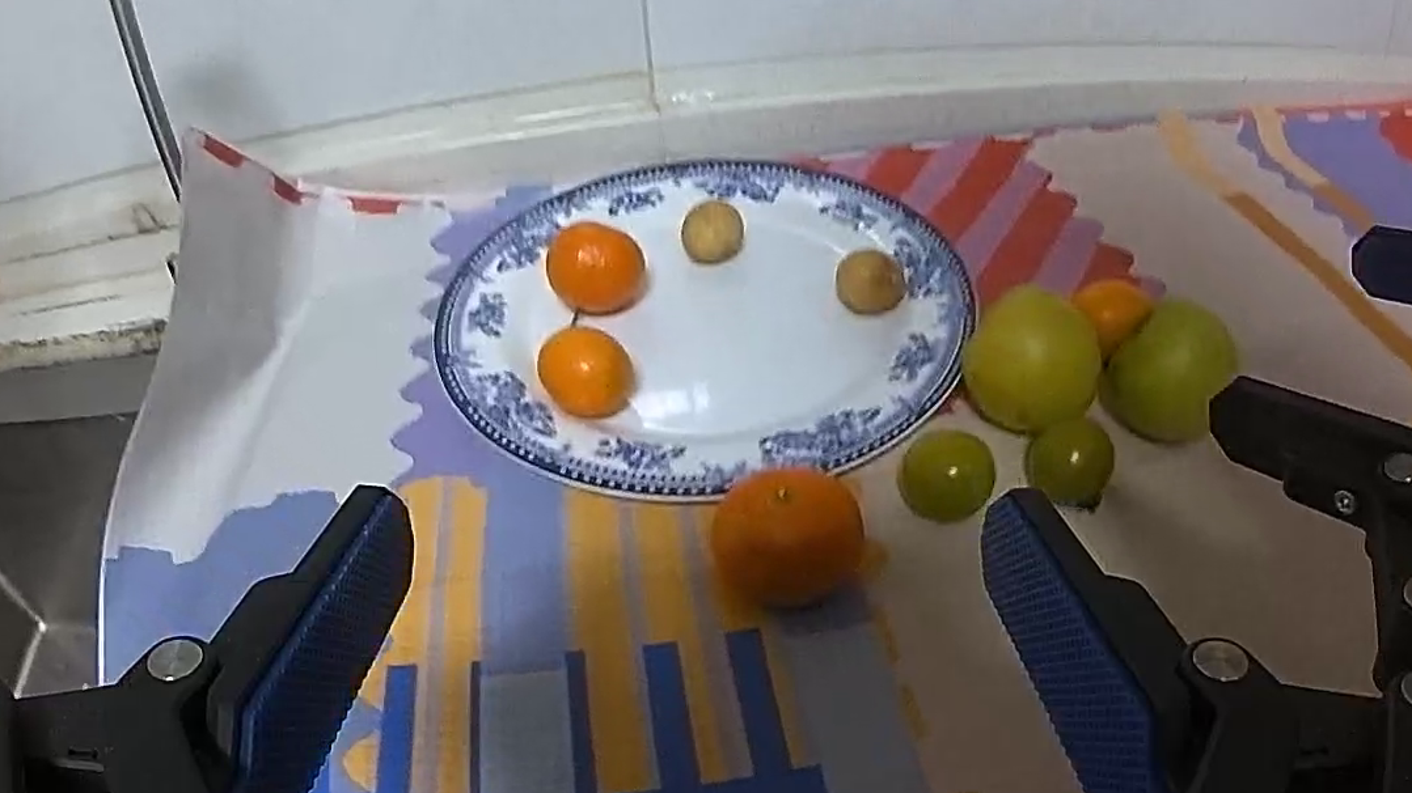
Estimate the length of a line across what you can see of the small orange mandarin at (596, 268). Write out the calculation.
Actual size ≈ 4.0 cm
Opposite edges: (547, 263), (644, 274)
Size in the image = sqrt((644 - 547)^2 + (274 - 263)^2) = 98 px
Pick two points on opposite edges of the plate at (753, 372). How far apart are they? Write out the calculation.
Actual size ≈ 21.3 cm
Opposite edges: (442, 385), (964, 269)
Size in the image = sqrt((964 - 442)^2 + (385 - 269)^2) = 535 px
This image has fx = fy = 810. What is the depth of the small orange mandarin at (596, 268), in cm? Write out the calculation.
Depth = focal length * actual size / size in the image = 810 * 4.0 / 98 = 33.1 cm
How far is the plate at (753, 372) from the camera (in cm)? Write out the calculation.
Depth = focal length * actual size / size in the image = 810 * 21.3 / 535 = 32.2 cm
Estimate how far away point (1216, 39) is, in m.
0.432
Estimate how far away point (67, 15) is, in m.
0.326
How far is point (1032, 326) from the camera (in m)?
0.244
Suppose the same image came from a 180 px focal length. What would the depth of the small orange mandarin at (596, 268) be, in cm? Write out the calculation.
Depth = focal length * actual size / size in the image = 180 * 4.0 / 98 = 7.3 cm
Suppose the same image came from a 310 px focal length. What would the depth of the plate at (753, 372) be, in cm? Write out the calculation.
Depth = focal length * actual size / size in the image = 310 * 21.3 / 535 = 12.3 cm
